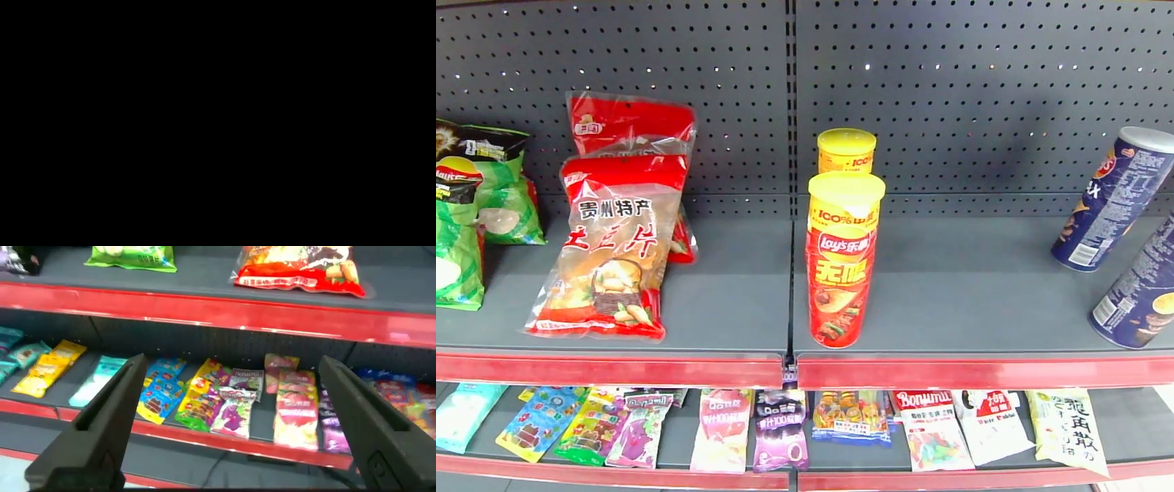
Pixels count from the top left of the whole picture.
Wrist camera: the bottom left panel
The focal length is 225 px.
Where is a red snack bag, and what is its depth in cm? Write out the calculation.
Pixel: (299, 269)
Endpoints: (239, 261), (357, 271)
Size in pixels = √((357 - 239)² + (271 - 261)²) = 118 px
Actual size ≈ 16.0 cm
Distance from the camera = focal length × actual size / size in pixels = 225 × 16.0 / 118 = 30.5 cm
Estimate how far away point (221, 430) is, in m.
0.616
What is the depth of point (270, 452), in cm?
60.8
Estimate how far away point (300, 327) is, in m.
0.302
